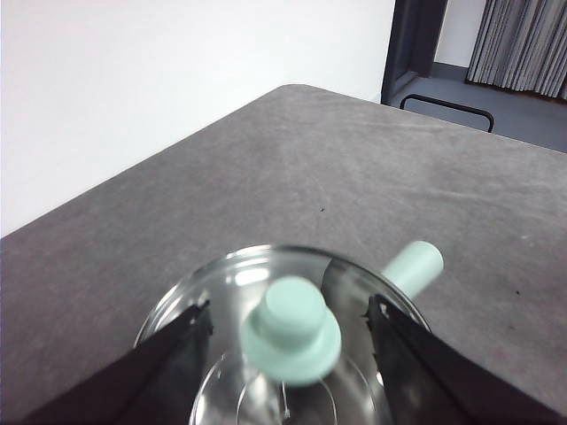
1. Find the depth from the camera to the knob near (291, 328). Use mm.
179 mm
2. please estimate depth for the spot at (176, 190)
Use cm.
56.5 cm
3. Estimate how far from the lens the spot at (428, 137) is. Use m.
0.709 m
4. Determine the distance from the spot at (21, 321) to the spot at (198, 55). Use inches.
18.0 in
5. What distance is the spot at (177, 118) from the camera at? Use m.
0.659 m
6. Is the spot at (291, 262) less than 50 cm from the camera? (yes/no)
yes
